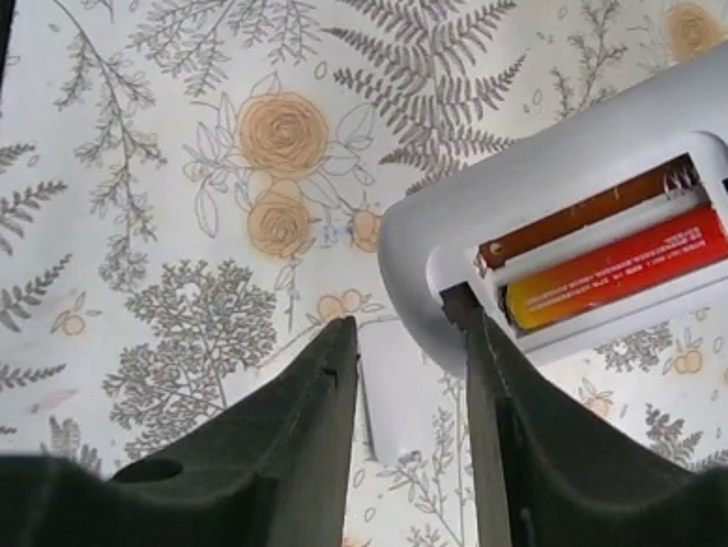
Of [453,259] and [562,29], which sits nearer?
[453,259]

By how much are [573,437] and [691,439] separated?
30.4cm

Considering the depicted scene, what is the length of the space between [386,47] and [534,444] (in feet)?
0.950

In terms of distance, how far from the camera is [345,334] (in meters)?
0.131

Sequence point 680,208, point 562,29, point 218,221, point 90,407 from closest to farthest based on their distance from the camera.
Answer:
point 680,208 → point 90,407 → point 218,221 → point 562,29

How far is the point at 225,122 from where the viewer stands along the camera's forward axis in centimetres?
32.0

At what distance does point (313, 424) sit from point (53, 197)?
0.796 ft

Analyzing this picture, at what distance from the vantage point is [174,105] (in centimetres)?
31.6

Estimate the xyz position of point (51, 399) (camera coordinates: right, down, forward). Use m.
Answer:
(-0.118, 0.048, 0.290)

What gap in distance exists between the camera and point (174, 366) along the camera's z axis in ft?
0.990

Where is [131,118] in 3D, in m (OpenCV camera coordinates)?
(-0.097, -0.065, 0.311)

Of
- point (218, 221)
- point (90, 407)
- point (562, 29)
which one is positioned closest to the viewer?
point (90, 407)

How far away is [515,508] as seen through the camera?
72 millimetres

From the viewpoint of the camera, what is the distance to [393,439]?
312 millimetres

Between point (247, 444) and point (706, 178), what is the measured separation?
8.6 centimetres

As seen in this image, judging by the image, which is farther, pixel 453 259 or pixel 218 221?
pixel 218 221

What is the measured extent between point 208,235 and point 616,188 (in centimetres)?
21.6

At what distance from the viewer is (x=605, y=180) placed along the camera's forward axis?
12.2 cm

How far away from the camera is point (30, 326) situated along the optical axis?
0.957 ft

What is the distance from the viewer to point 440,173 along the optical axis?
1.117ft

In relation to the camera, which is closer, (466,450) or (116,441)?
(116,441)

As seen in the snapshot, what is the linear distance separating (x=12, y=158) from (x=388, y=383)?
17.7 centimetres

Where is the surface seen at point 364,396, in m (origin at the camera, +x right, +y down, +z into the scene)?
(0.000, 0.052, 0.317)
